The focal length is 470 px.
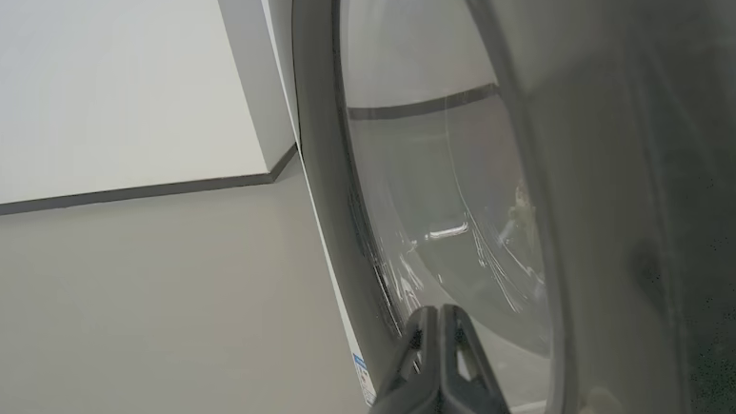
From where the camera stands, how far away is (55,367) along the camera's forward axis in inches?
34.27

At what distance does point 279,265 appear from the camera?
1109mm

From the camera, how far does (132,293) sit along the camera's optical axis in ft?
3.526

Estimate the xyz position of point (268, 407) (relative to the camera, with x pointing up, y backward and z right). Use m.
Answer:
(-0.305, -0.706, -0.152)

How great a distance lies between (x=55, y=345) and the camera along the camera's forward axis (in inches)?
36.76

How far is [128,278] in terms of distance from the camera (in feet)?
3.729

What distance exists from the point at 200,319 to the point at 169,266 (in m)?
0.275

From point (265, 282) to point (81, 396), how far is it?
38.3 cm

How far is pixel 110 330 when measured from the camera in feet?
3.137

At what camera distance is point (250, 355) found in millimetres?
823

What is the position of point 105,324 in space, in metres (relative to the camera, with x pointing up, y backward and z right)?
(-0.238, -0.978, -0.527)

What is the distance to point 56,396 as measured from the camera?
805 mm

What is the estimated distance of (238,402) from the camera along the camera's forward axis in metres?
0.728

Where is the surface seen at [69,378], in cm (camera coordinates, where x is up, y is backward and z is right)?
(-30.0, -84.1, -52.0)
